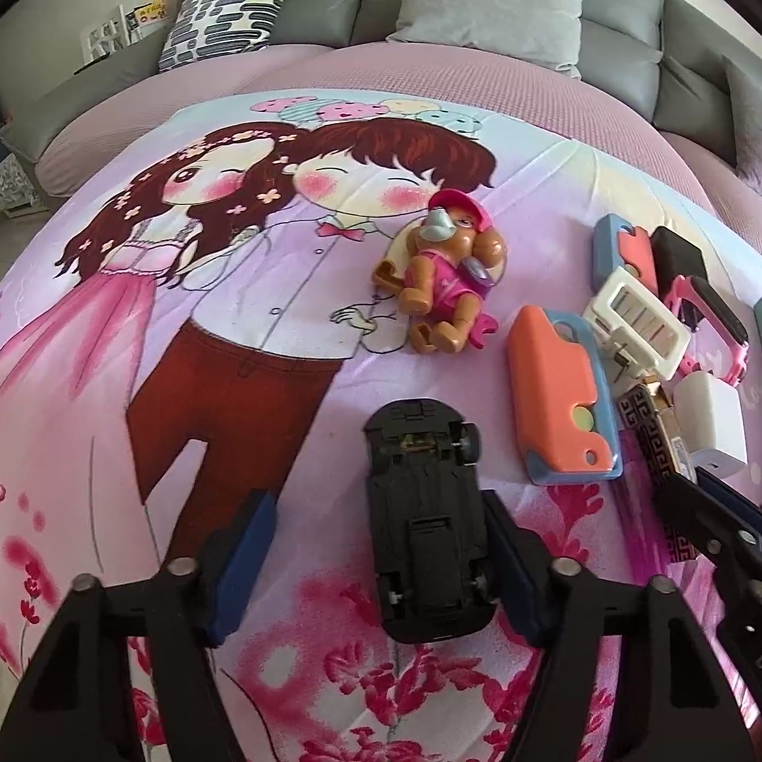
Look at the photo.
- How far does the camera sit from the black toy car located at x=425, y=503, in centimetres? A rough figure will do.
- Somewhere near 10 cm.
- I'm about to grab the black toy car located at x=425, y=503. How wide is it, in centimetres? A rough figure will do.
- roughly 3 cm
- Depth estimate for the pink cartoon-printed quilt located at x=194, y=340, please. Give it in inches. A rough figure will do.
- The pink cartoon-printed quilt located at x=194, y=340 sits about 6 in away.
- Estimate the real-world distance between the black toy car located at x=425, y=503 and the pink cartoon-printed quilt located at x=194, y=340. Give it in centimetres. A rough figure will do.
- The distance is about 12 cm.
